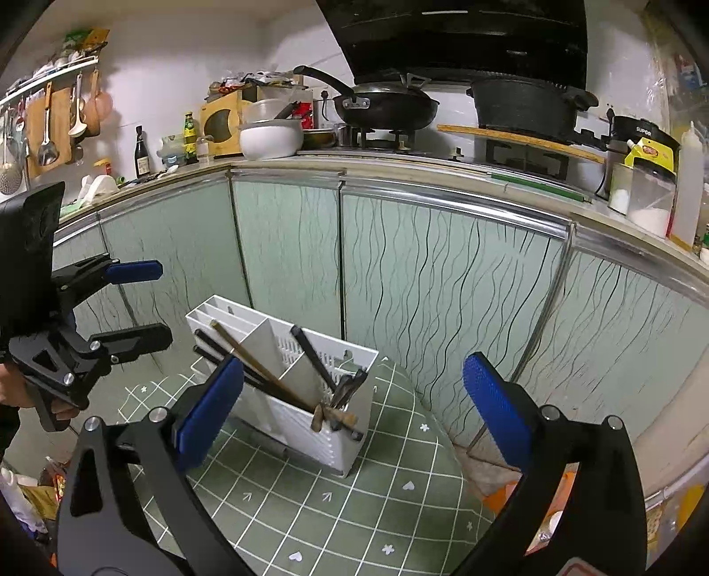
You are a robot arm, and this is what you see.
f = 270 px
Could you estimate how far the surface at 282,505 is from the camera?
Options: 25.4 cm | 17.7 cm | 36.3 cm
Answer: 25.4 cm
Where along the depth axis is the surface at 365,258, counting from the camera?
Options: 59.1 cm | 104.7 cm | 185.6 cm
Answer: 59.1 cm
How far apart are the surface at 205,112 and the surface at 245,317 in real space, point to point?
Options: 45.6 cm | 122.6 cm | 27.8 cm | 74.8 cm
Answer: 122.6 cm
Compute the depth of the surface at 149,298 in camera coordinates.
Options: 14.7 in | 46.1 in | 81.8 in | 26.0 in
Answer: 26.0 in
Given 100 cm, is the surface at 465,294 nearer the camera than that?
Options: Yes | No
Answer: Yes
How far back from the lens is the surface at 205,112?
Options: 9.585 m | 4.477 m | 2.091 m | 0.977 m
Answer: 0.977 m
